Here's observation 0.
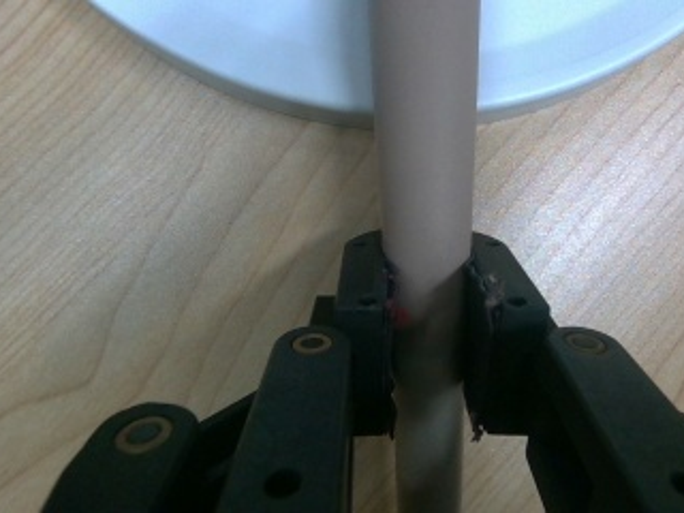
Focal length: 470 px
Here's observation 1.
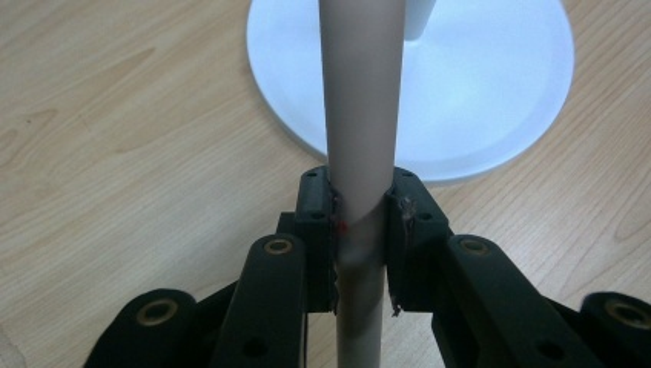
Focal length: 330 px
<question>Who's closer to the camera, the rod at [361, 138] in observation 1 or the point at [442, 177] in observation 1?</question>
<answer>the rod at [361, 138] in observation 1</answer>
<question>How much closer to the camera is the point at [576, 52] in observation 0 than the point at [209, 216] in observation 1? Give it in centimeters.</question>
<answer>9.4cm</answer>
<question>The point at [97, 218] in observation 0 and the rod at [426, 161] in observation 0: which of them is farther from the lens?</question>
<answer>the point at [97, 218] in observation 0</answer>
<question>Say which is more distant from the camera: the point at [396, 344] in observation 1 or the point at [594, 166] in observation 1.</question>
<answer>the point at [594, 166] in observation 1</answer>
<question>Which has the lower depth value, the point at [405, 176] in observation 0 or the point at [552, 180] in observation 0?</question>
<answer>the point at [405, 176] in observation 0</answer>
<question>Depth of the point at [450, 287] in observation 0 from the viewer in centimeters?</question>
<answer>8.3cm</answer>
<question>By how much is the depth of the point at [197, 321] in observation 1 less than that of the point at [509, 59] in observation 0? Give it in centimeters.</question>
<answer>3.8cm</answer>
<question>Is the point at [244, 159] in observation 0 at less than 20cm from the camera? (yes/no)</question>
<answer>yes</answer>
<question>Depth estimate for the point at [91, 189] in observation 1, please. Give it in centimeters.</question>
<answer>19.4cm</answer>
